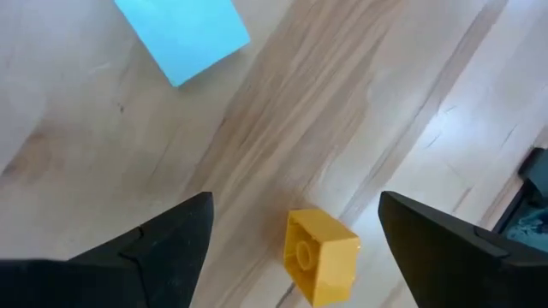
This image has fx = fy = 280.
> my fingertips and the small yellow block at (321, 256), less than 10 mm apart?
no
